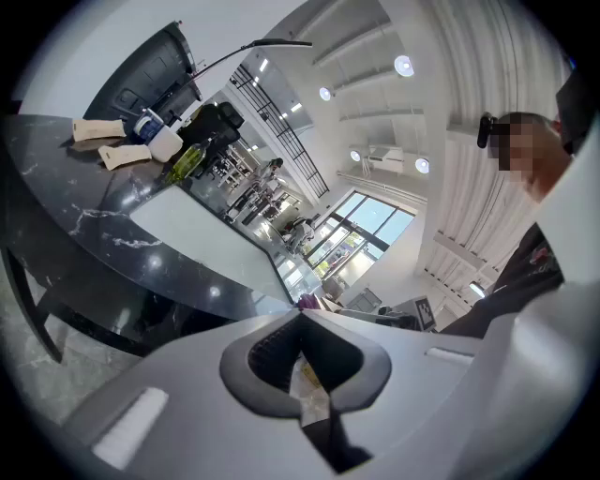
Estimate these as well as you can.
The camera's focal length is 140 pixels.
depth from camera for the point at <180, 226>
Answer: 233mm.
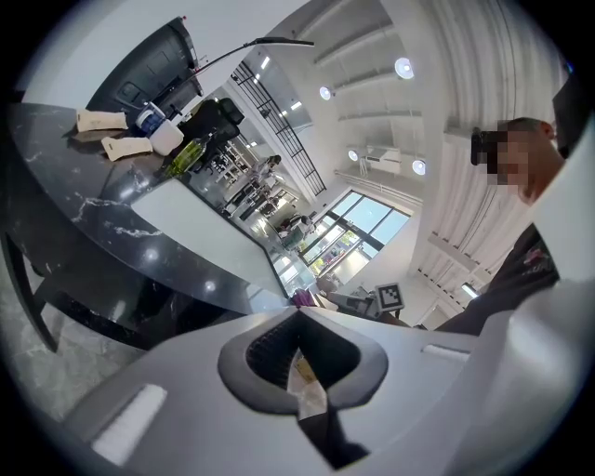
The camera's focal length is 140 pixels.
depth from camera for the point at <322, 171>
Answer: 6031mm.
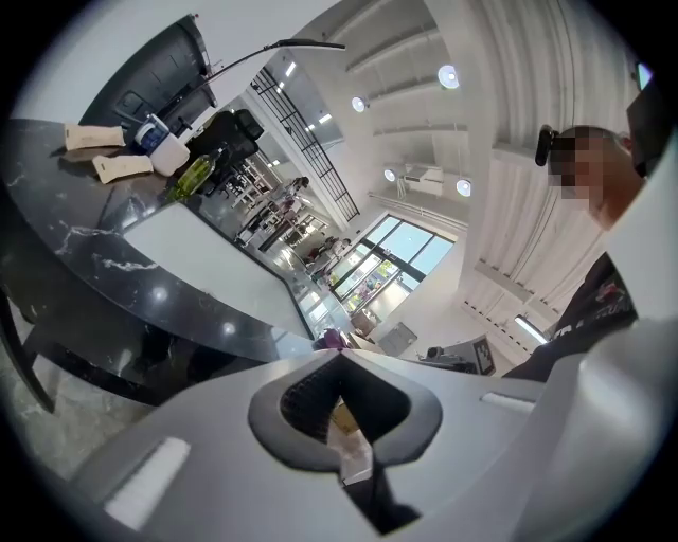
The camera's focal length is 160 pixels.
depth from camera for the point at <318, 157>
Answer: 4813mm.
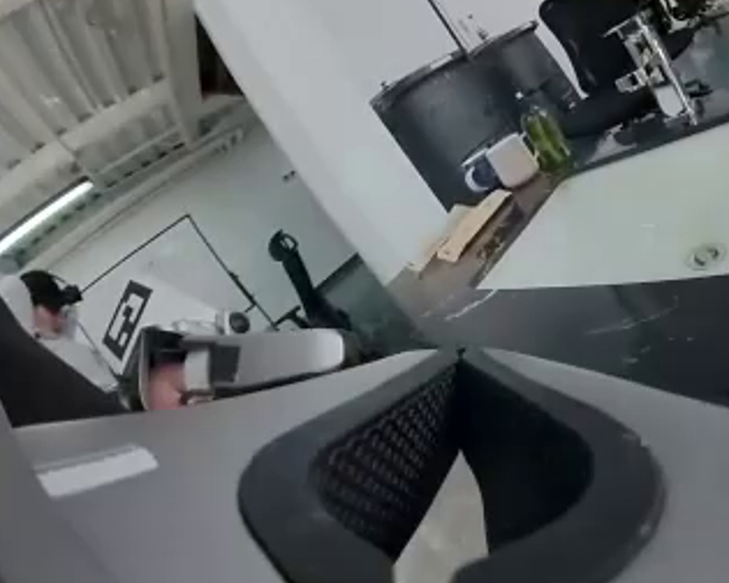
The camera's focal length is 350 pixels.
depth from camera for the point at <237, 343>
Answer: 196mm.
